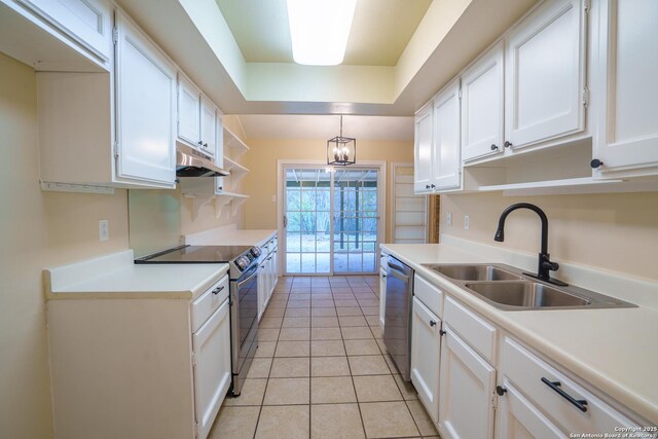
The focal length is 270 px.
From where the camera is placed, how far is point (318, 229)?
16.5 feet

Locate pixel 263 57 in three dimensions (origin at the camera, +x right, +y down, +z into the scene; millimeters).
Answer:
(-572, -1423, 2406)

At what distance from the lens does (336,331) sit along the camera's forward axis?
9.22 ft

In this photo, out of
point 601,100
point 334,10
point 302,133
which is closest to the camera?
point 601,100

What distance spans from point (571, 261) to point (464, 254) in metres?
0.83

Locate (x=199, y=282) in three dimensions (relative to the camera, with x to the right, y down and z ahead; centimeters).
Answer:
(-66, 32, 141)

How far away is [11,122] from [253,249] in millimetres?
1538

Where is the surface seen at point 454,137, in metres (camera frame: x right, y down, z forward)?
(0.92, -0.60, 2.01)

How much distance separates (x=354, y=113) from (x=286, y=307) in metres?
2.42

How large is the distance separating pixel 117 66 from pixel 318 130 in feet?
11.9

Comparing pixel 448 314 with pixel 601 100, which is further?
pixel 448 314

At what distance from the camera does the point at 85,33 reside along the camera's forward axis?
107 cm

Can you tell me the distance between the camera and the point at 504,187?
146 centimetres

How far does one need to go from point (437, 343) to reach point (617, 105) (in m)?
1.27

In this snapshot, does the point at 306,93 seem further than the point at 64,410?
Yes

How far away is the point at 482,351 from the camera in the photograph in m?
1.08

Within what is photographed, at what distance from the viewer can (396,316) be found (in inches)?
83.1

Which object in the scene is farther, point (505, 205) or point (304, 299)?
point (304, 299)

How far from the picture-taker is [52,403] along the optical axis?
1273 millimetres

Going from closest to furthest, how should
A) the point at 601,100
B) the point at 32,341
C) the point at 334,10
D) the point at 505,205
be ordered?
the point at 601,100 → the point at 32,341 → the point at 334,10 → the point at 505,205

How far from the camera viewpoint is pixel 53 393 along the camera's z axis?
127 cm

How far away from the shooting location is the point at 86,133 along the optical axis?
121cm

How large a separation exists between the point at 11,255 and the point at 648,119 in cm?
230
